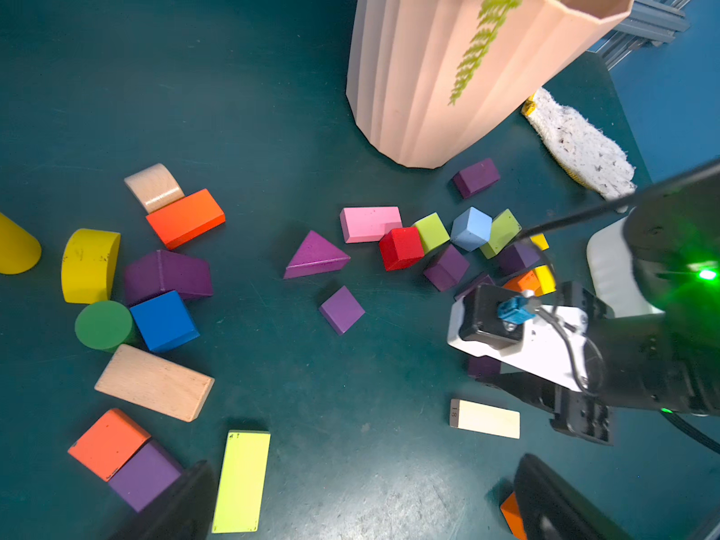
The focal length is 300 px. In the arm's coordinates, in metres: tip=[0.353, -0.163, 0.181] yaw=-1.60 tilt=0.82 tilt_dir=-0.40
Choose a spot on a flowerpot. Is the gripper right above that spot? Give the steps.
Flowerpot: at (428, 92)
Going straight down, the gripper lands at: (287, 419)
Offset right in the image ≈ 0.080 m
Offset up in the image ≈ 0.233 m
Image right, in the arm's axes = (cos(yaw), sin(yaw)) = (cos(-1.60), sin(-1.60)) = (-0.029, -1.000)
Image up, in the arm's axes = (-sin(yaw), cos(yaw)) = (1.000, -0.029)
Move = offset right · image right + offset up · image up = 0.080 · (-0.029, -1.000) + 0.233 · (1.000, -0.029) = (0.231, -0.087) m
Goal = tip + move = (0.353, -0.163) + (0.231, -0.087) = (0.584, -0.250) m
Distance to move = √(0.231² + (-0.087)²) = 0.247 m
Lined up (within 0.02 m)? 0.247 ≥ 0.02, so no
